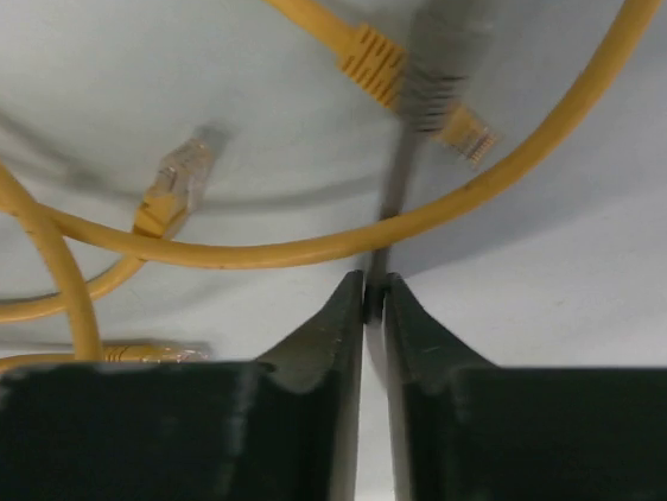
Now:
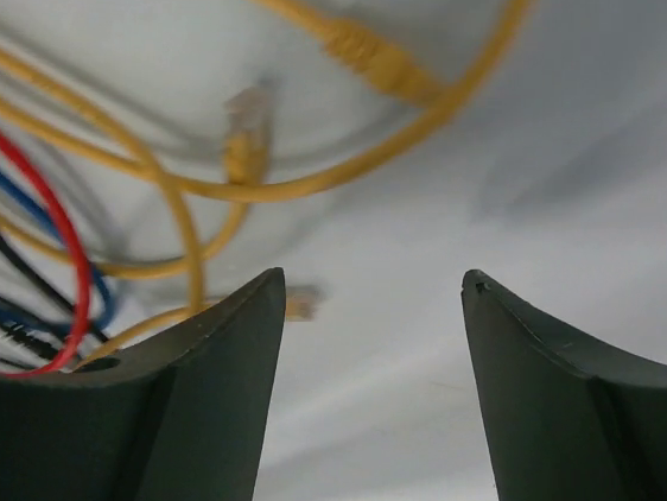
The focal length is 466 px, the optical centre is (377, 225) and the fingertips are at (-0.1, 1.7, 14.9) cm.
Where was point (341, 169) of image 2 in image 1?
[299, 249]
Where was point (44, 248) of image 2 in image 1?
out of view
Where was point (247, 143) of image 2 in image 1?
[173, 204]
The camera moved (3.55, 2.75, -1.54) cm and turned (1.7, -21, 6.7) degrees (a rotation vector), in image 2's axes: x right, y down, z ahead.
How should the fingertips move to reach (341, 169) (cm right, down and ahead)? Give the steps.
Same point in image 1: (299, 249)
Lens distortion: small
Corrected for the turn = (299, 249) rotated by (-1.7, 21, -6.7) degrees = (476, 262)
Disparity in x = 476 - 341 = 135 px
Pixels from centre = 476 - 377 = 99 px
Depth = (focal length * move right - pixels from centre * move ahead) / disparity = (466 * 3.55 - 99 * (-1.54)) / 135 = (1654.3 - (-152.46)) / 135 = 1806.76 / 135 = 13.4 cm
Right of the camera = (x - centre x) * depth / focal length = (341 - 377) * 13.4 / 466 = -1.0 cm
Down from the camera = (y - centre y) * depth / focal length = (169 - 225) * 13.4 / 466 = -1.6 cm
From the fingertips = (right, down, depth) - fingertips = (-1.0, -1.6, 13.4) - (-0.1, 1.7, 14.9) = (-0.9, -3.3, -1.5) cm
Between the fingers? no
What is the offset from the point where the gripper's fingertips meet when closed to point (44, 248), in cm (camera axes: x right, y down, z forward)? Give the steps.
Same point in image 1: out of view, so can't triangulate
Estimated depth ~ 22.0 cm
Right of the camera ~ -15.9 cm
Down from the camera ~ 1.1 cm
From the fingertips = (right, down, depth) - fingertips = (-15.9, 1.1, 22.0) - (-0.1, 1.7, 14.9) = (-15.8, -0.6, 7.1) cm
Between the fingers? no
